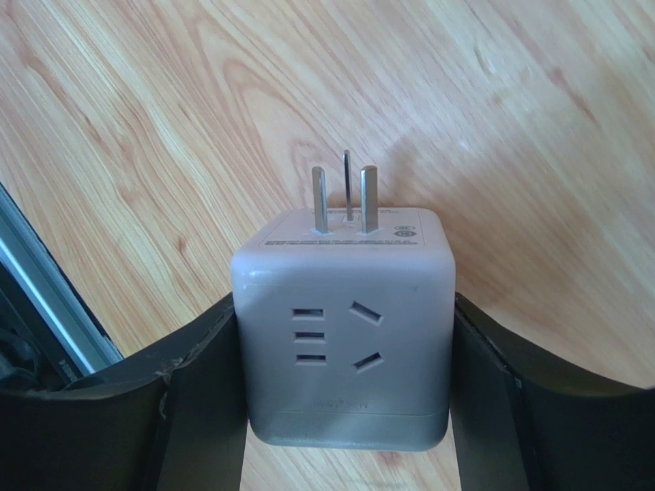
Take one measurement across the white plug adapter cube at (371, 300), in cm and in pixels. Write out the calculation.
Real size ≈ 5.2 cm
Opposite edges: (232, 294), (453, 305)
Size in pixels = √((453 - 232)² + (305 - 294)²) = 221 px
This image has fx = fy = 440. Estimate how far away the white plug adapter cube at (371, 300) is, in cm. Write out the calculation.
Depth = focal length × real size / size in pixels = 440 × 5.2 / 221 = 10.4 cm
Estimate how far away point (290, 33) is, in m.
0.16
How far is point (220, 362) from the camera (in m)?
0.10
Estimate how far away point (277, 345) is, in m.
0.11
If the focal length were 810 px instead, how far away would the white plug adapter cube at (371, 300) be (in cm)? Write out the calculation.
Depth = focal length × real size / size in pixels = 810 × 5.2 / 221 = 19.1 cm
